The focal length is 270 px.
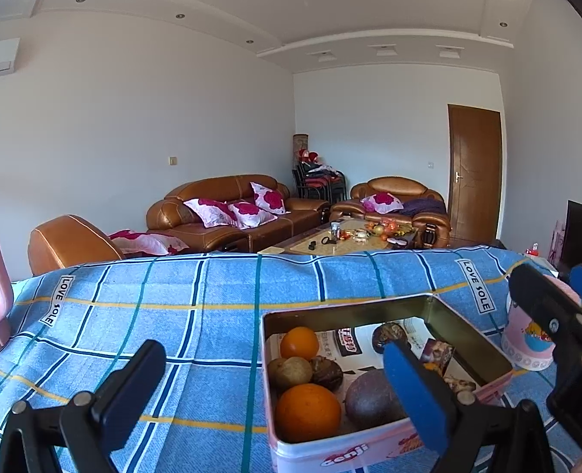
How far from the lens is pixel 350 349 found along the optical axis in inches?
9.84

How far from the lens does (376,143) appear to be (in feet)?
12.724

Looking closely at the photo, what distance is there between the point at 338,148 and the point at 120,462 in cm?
447.7

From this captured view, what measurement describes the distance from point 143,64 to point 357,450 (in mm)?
3036

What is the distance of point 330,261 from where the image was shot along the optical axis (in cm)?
34.7

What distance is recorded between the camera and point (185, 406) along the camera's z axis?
172 millimetres

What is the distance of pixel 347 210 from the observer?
331.0 centimetres

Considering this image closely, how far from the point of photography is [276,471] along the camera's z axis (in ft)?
0.392

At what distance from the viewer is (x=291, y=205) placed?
3403 millimetres

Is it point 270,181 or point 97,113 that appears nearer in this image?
point 97,113

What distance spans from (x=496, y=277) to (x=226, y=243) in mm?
1848

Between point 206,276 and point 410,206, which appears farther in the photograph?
point 410,206

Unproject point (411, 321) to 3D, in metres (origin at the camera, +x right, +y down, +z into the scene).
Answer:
(0.144, 0.095, 0.276)

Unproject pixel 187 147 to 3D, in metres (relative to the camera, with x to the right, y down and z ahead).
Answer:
(-1.106, -0.996, 2.613)

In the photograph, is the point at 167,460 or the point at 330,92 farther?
the point at 330,92

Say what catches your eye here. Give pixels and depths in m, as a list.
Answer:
- purple-brown round fruit (372, 399): 0.140 m
- pink tin (316, 459): 0.108 m
- blue checked cloth (152, 308): 0.286 m

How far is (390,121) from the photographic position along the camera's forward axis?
3.707m

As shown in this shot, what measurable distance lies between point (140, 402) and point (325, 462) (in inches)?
4.44
